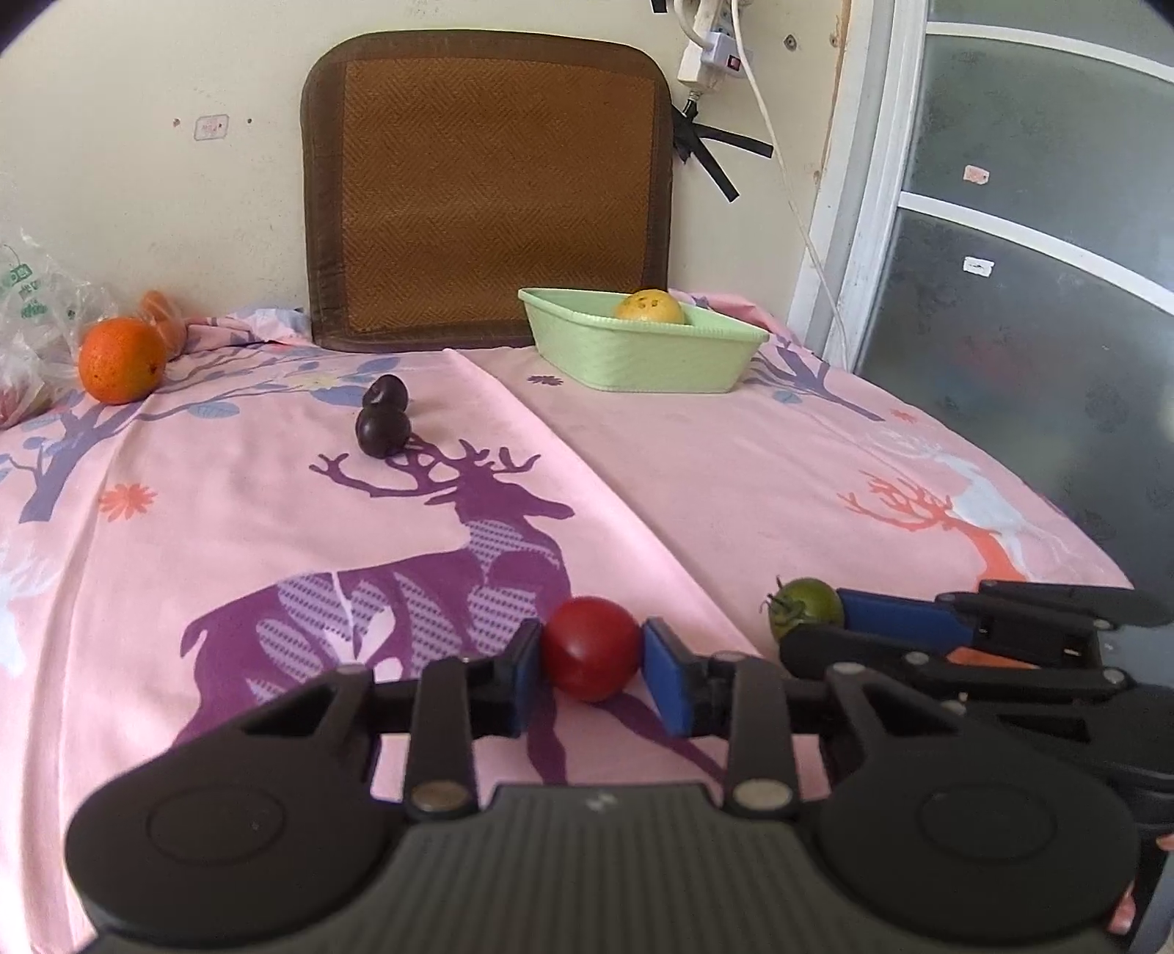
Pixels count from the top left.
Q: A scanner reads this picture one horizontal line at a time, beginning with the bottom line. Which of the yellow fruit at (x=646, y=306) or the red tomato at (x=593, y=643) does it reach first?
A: the red tomato
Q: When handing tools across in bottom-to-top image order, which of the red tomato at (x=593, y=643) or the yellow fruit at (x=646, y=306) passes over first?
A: the red tomato
